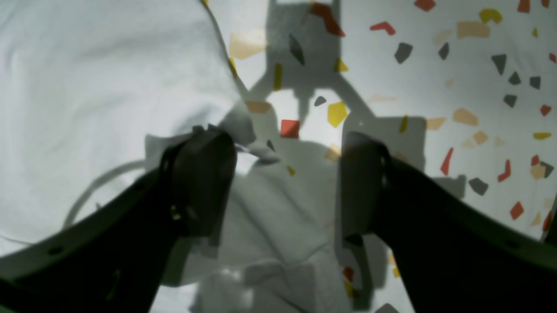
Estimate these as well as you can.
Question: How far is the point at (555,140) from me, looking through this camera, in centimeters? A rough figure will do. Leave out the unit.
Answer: 15

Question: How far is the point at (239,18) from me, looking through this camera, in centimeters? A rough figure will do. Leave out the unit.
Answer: 13

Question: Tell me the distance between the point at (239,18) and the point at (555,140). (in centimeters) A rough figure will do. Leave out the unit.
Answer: 21

